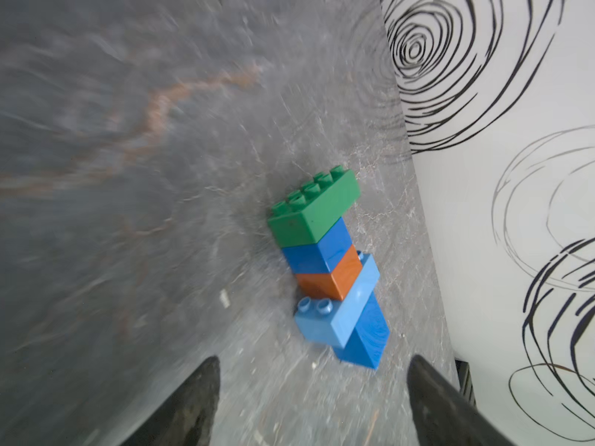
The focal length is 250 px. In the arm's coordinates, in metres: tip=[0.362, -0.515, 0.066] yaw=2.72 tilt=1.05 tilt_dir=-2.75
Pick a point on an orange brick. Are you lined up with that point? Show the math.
Orange brick: at (330, 285)
Spot straight below the gripper: (232, 345)
Offset right in the image ≈ 0.045 m
Offset up in the image ≈ 0.028 m
Image right, in the arm's axes = (cos(yaw), sin(yaw)) = (cos(2.72), sin(2.72)) = (-0.912, 0.409)
Image up, in the arm's axes = (-sin(yaw), cos(yaw)) = (-0.409, -0.912)
Move = offset right × image right + offset up × image up = 0.045 × (-0.912, 0.409) + 0.028 × (-0.409, -0.912) = (-0.052, -0.007) m
Target = tip + move = (0.362, -0.515) + (-0.052, -0.007) = (0.310, -0.522) m
Length of the move = √((-0.052)² + (-0.007)²) = 0.052 m
Lined up (within 0.02 m)? 0.052 ≥ 0.02, so no
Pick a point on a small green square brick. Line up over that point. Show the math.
Small green square brick: at (315, 205)
Spot straight below the gripper: (232, 345)
Offset right in the image ≈ 0.028 m
Offset up in the image ≈ 0.070 m
Image right, in the arm's axes = (cos(yaw), sin(yaw)) = (cos(2.72), sin(2.72)) = (-0.912, 0.409)
Image up, in the arm's axes = (-sin(yaw), cos(yaw)) = (-0.409, -0.912)
Move = offset right × image right + offset up × image up = 0.028 × (-0.912, 0.409) + 0.070 × (-0.409, -0.912) = (-0.054, -0.052) m
Target = tip + move = (0.362, -0.515) + (-0.054, -0.052) = (0.308, -0.567) m
Length of the move = √((-0.054)² + (-0.052)²) = 0.075 m
Already lined up (within 0.02 m)? 0.075 ≥ 0.02, so no
